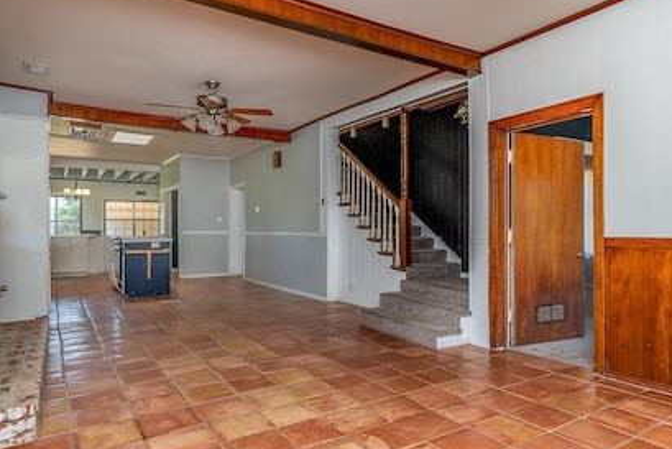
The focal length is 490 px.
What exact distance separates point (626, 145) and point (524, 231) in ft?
4.41

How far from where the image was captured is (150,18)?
402 centimetres

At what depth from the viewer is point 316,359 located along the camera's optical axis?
4.17 meters

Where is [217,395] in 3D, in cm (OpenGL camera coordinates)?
(-76, -112, -336)

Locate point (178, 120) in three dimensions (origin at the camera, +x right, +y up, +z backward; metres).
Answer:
(-2.28, 1.54, -7.47)

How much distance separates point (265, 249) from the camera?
939cm

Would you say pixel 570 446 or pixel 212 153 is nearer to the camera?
pixel 570 446

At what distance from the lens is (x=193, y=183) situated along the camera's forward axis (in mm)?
10931

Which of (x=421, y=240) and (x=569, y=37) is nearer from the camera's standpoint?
(x=569, y=37)

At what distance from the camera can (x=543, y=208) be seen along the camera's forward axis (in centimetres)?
451

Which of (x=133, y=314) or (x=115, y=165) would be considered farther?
(x=115, y=165)

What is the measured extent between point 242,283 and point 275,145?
2.75m

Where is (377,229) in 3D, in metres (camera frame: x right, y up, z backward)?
(0.56, -0.06, -6.39)

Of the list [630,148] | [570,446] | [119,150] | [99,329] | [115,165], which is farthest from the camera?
[115,165]

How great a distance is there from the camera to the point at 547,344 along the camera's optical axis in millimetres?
4469

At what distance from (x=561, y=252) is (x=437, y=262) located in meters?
1.90

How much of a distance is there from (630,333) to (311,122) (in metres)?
5.59

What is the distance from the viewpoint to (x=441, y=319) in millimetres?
4763

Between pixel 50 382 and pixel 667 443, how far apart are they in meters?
3.97

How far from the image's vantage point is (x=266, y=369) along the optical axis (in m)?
3.93

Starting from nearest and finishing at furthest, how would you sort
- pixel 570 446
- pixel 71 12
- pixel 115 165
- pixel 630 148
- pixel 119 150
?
pixel 570 446
pixel 630 148
pixel 71 12
pixel 119 150
pixel 115 165

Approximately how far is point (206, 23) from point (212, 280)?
7080 mm

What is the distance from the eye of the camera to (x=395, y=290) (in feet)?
20.1
